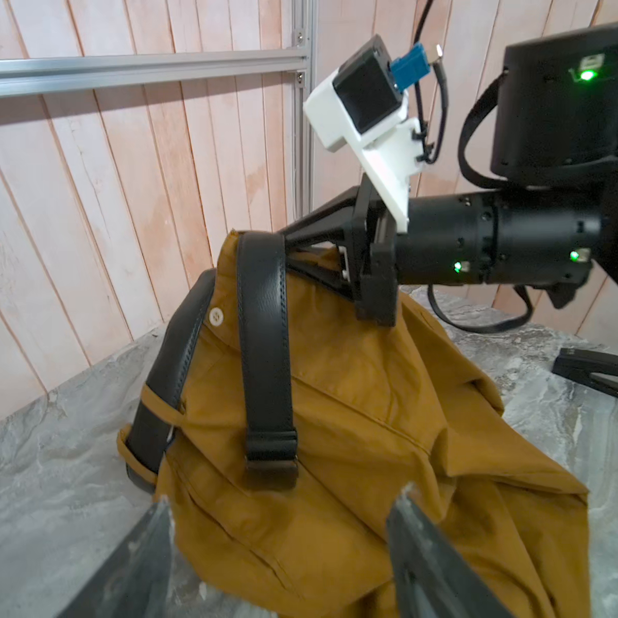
Operator: Quick one: is the strap seen at (x=260, y=262) under 60 millimeters wide? (Y/N)
Robot: Y.
Operator: From the image, estimate how long the strap seen at (x=260, y=262) really is.
Robot: 176 millimeters.
Operator: distance from camera to the strap seen at (x=260, y=262)?
Robot: 238 millimeters.
